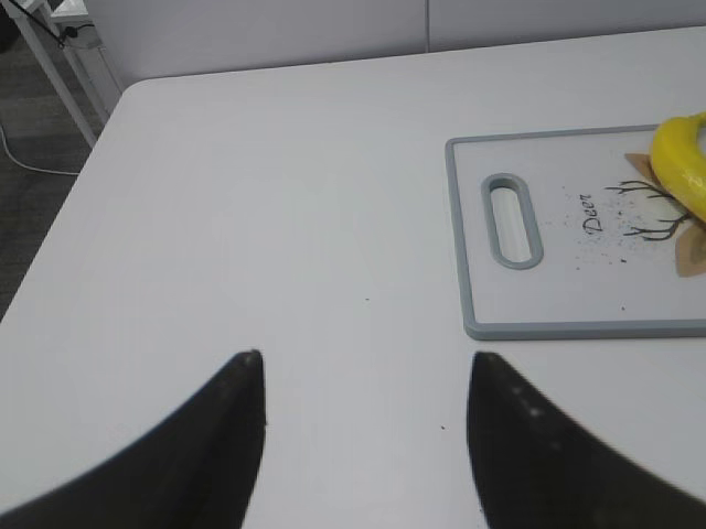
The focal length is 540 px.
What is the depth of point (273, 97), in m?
0.635
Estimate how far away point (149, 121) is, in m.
0.630
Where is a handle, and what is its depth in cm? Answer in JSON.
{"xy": [505, 181], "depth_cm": 49.3}
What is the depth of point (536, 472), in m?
0.080
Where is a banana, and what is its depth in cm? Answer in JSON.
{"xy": [677, 160], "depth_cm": 44.2}
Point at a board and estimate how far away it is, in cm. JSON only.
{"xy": [589, 272], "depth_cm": 41.6}
